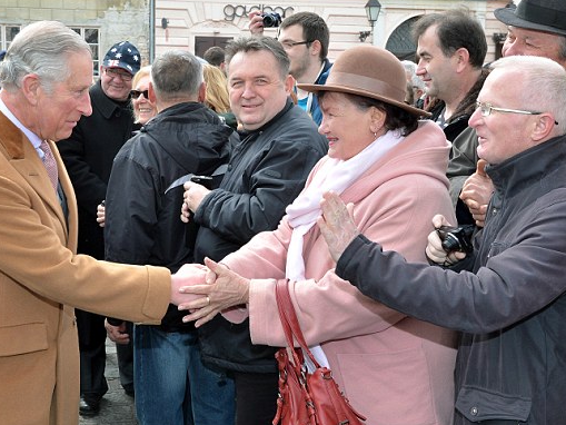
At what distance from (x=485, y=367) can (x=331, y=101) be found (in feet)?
3.70

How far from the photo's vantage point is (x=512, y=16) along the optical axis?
3.63 m

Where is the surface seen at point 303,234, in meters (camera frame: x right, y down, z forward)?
(0.08, 0.08, 3.04)

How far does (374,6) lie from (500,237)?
20711 mm

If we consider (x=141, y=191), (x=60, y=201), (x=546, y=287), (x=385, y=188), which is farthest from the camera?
(x=141, y=191)

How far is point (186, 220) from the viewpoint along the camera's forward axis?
3.92m

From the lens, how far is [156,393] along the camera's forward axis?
14.1ft

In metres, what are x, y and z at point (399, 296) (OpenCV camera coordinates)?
(0.34, 0.25, 2.29)

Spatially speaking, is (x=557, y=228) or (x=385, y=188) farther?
(x=385, y=188)

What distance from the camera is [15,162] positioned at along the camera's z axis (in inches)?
113

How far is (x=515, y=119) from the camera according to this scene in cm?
248

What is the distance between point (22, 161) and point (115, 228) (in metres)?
1.17

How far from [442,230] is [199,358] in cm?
205

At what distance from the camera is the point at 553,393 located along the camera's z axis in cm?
240

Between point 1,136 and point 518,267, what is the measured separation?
6.19 ft

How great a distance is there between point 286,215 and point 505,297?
134 cm

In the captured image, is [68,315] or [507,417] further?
[68,315]

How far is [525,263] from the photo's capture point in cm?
224

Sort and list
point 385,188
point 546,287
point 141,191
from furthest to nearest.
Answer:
point 141,191, point 385,188, point 546,287

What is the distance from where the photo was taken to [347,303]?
270 centimetres

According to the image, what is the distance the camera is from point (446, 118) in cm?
424

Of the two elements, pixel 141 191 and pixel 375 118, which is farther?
pixel 141 191

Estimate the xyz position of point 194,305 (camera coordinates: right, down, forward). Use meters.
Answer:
(-0.35, 0.36, 3.04)
